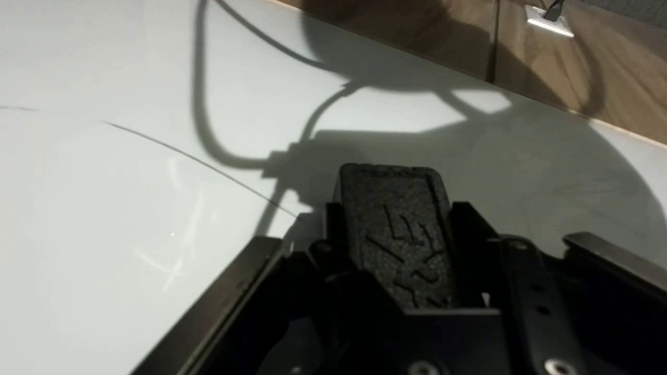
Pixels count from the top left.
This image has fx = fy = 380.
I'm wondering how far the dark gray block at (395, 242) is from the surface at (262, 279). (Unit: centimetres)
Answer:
6.3 centimetres
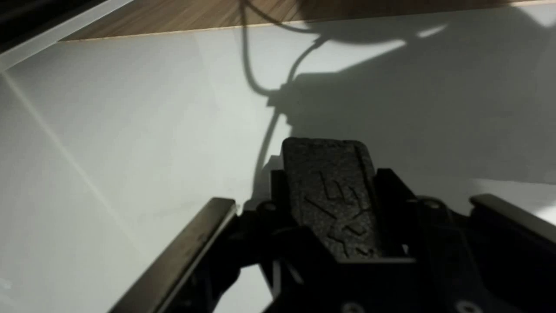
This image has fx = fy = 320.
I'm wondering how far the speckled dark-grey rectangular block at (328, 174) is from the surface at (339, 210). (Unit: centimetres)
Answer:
2.2 centimetres
